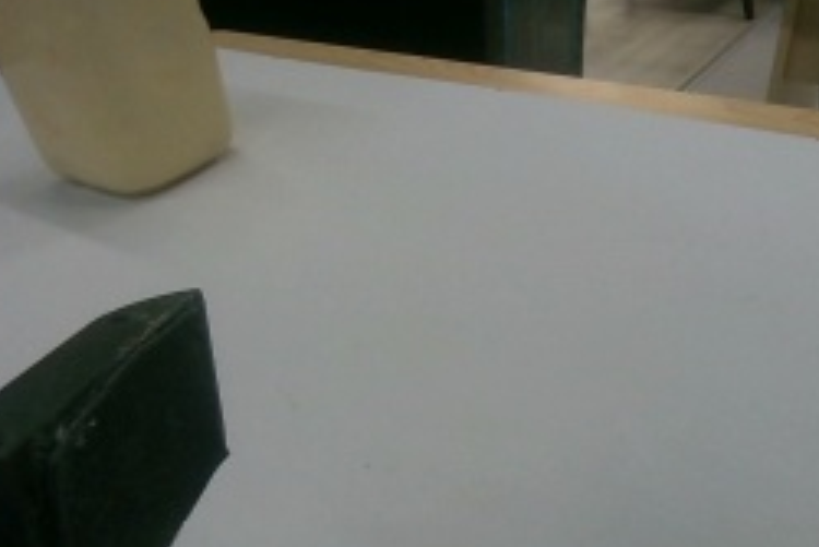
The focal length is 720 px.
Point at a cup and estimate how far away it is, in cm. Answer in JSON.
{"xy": [90, 18], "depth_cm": 31.3}
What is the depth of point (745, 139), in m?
0.40
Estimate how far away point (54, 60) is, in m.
0.32
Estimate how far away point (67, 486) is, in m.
0.07
